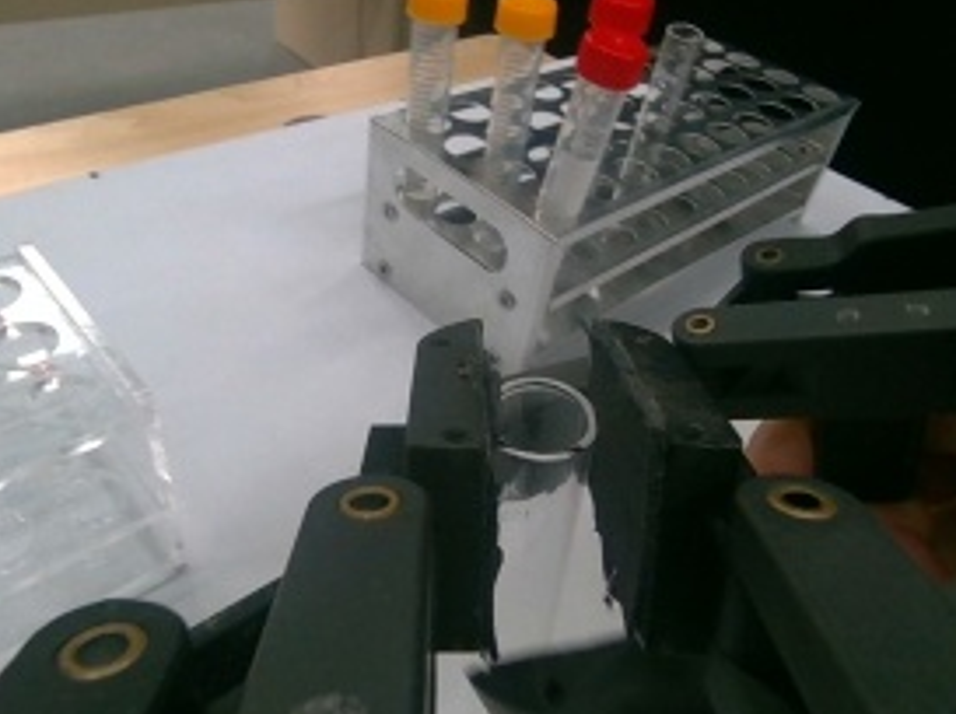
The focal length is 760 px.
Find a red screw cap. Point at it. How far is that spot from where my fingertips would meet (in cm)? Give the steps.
Where the fingertips would meet: at (525, 388), depth: about 11.2 cm
Red screw cap: at (611, 50), depth: about 22.8 cm
Ahead = object depth - fingertip depth = 22.8 - 11.2 = 11.6 cm
Right of the fingertips: about 3.6 cm
Down from the fingertips: about -9.9 cm
Distance = sqrt(ahead^2 + right^2 + down^2) = sqrt(11.6^2 + 3.6^2 + (-9.9)^2) = 15.7 cm
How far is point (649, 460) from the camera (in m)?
0.080
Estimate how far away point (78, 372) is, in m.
0.190
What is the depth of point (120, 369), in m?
0.193
